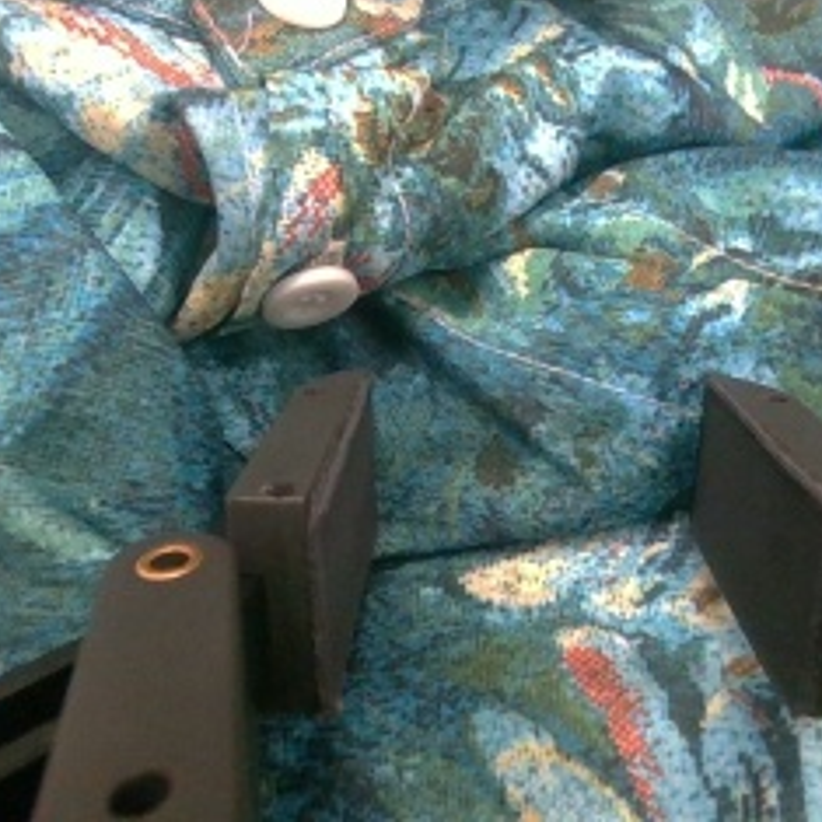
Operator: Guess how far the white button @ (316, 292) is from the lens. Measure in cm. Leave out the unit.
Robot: 9.0
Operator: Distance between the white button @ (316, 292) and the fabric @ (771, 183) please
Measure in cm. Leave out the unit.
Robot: 7.4
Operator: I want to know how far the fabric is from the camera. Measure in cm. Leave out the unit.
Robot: 11.8
